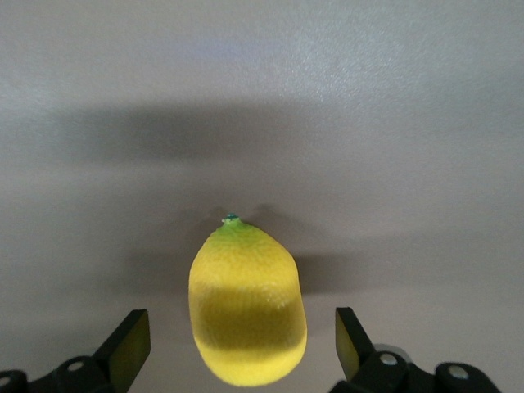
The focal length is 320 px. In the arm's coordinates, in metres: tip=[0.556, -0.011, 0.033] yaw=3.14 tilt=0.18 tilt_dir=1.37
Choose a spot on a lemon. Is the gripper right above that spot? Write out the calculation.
Lemon: at (246, 307)
Going straight down, the gripper lands at: (243, 313)
Error right in the image ~ 0.004 m
Error up in the image ~ 0.018 m
Image right, in the arm's axes = (cos(yaw), sin(yaw)) = (cos(3.14), sin(3.14)) = (-1.000, 0.002)
Image up, in the arm's axes = (-sin(yaw), cos(yaw)) = (-0.002, -1.000)
Move = error right * image right + error up * image up = 0.004 * (-1.000, 0.002) + 0.018 * (-0.002, -1.000) = (-0.004, -0.018) m
New position = tip + move = (0.556, -0.011) + (-0.004, -0.018) = (0.552, -0.029) m
Distance to move = sqrt((-0.004)**2 + (-0.018)**2) = 0.018 m
Lined up (within 0.02 m)? 0.018 < 0.02, so yes
